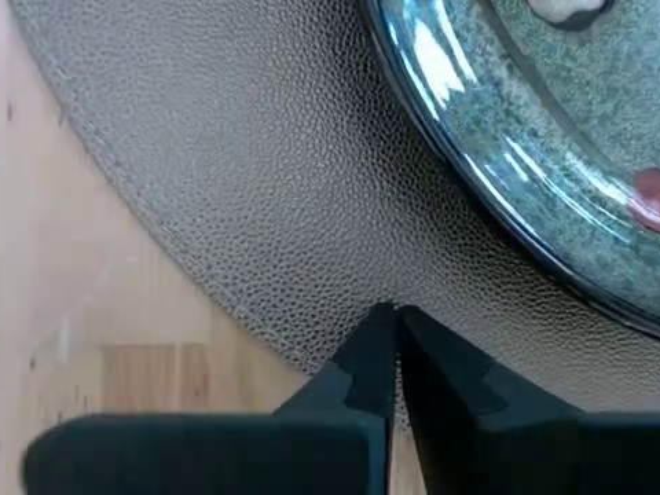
Given 0.049 m, is the point at (x=356, y=304) nearer the camera than that? Yes or no?
No

Given 0.12 m, is the point at (x=127, y=44) nearer the camera than that? Yes or no?
Yes

Given 0.07 m, is the point at (x=216, y=270) nearer the camera than that? Yes or no?
No

Given 0.05 m, is the point at (x=275, y=191) nearer the camera than that? Yes or no?
No

Given 0.07 m, is the point at (x=160, y=308) nearer the camera than that? Yes or no?
No

Given 0.06 m, is the point at (x=41, y=338) nearer the camera than that? Yes or no?
No

